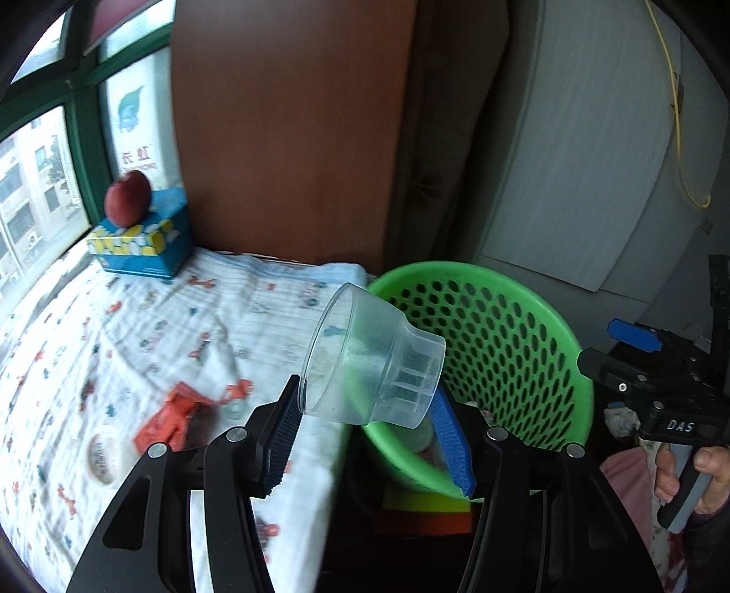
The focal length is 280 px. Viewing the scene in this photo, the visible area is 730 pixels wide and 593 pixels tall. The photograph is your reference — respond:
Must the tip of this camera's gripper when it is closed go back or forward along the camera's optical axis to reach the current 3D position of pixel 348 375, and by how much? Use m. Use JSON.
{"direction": "back", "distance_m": 0.023}

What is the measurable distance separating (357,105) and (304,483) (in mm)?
348

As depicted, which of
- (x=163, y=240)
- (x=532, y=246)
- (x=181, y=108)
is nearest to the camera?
(x=181, y=108)

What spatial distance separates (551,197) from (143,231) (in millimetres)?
711

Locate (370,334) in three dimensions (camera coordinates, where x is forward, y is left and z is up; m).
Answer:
(0.112, -0.003, -0.010)

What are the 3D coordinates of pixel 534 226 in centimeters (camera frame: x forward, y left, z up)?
(49.2, -35.7, 17.6)

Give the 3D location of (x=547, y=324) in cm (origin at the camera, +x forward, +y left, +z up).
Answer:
(29.4, -22.6, -1.7)

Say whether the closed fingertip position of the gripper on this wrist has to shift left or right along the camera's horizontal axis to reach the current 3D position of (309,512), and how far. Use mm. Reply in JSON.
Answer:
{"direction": "left", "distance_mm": 42}

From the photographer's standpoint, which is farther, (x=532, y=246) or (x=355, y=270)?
(x=532, y=246)

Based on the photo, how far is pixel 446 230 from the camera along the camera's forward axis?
0.697 m

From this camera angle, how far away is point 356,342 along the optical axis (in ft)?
0.357

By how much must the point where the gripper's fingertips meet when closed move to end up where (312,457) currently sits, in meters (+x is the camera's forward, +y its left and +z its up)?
(0.077, 0.043, -0.087)

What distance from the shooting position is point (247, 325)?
30.4 centimetres

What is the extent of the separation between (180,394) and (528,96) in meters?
0.656

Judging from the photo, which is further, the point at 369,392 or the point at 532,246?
the point at 532,246

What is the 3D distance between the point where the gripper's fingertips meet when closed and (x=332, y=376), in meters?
0.028

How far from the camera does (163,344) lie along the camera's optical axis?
279 millimetres

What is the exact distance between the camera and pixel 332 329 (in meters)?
0.114

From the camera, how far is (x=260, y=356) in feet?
0.909

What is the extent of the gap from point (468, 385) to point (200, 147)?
0.531 m

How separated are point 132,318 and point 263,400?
252mm

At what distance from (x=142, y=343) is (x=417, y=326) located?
1.220 ft

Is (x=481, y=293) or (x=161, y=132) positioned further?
(x=161, y=132)

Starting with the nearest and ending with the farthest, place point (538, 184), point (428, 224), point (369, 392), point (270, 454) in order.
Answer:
point (270, 454), point (369, 392), point (538, 184), point (428, 224)

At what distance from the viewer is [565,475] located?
0.052 meters

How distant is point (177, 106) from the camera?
0.742 feet

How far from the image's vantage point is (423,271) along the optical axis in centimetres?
32.0
